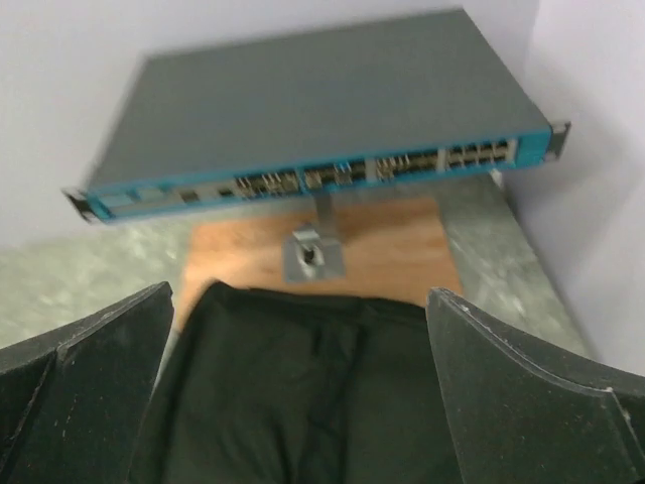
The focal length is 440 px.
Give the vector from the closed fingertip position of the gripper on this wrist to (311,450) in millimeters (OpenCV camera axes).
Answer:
(-3, 203, 315)

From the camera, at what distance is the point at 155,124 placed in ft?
1.567

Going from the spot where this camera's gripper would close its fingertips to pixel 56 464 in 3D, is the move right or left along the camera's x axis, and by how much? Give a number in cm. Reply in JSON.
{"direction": "left", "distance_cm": 4.2}

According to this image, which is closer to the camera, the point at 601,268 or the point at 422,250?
the point at 601,268

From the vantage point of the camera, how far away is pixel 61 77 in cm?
60.8

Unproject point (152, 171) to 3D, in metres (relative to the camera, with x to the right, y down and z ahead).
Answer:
(-0.166, -0.068, 0.421)

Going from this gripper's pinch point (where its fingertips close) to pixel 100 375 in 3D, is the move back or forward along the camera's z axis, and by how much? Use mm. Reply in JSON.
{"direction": "back", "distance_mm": 50}

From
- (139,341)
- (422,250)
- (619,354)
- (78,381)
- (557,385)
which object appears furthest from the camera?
(422,250)

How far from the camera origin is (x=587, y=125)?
54.8cm

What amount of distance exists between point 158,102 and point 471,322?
501 mm

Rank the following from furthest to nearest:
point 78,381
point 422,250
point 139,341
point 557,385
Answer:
point 422,250 → point 139,341 → point 78,381 → point 557,385

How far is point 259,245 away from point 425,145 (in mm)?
418

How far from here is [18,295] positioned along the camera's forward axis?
0.761m

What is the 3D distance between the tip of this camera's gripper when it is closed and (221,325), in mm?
413

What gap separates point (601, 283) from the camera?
57.0 centimetres

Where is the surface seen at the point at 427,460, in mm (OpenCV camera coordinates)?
(111, 231, 464)

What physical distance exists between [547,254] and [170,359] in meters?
0.577

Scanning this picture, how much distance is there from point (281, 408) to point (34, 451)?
17.12 inches

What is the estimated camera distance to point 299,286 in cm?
68.6

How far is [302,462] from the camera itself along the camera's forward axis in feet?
1.492

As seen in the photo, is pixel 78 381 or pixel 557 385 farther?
pixel 78 381

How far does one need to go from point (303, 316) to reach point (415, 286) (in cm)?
20.7

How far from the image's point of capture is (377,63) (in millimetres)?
512

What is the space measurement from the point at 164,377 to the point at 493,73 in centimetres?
50.4

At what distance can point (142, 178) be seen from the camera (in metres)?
0.415

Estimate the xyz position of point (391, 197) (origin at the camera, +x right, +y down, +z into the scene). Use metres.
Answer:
(0.123, -0.080, 0.786)

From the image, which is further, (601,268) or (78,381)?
(601,268)
